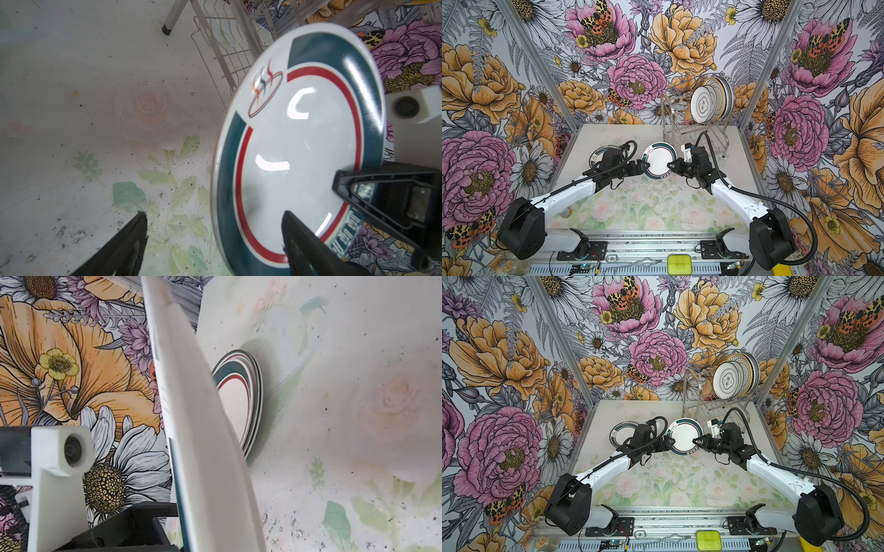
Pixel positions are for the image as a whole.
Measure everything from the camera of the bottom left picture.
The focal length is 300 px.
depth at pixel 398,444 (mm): 250
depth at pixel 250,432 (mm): 415
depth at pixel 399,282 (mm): 299
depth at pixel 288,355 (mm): 431
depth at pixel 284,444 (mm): 389
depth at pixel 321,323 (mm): 386
